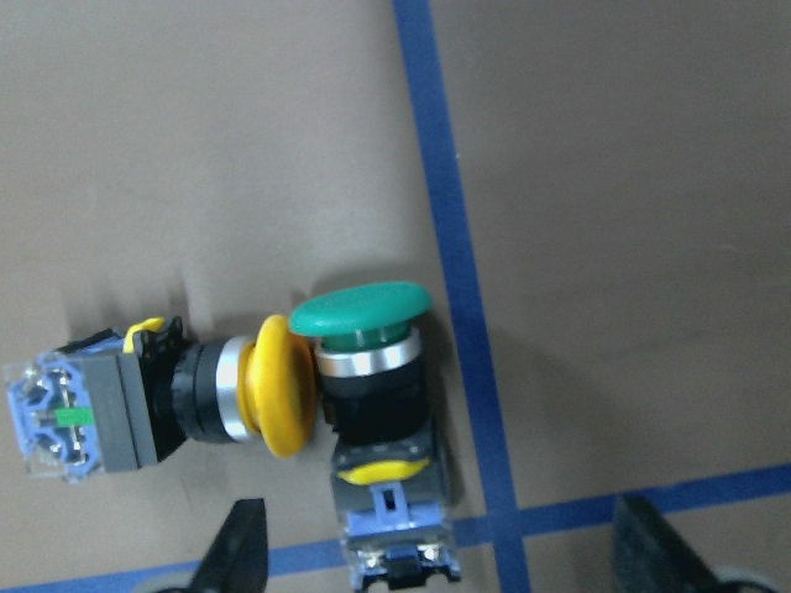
> In the image, does the gripper appear to the left of the green-capped button seen at (371, 370)?
No
> Which horizontal direction does the green-capped button seen at (371, 370) take toward the yellow-capped button seen at (187, 395) in this image, right or left?
Left
> Quick one: down or up in the image to get the gripper clear of the yellow-capped button seen at (187, 395)?
Down
> If the gripper has to get away from the green-capped button seen at (371, 370), which way should it move vertically in the image, down or up?
Down
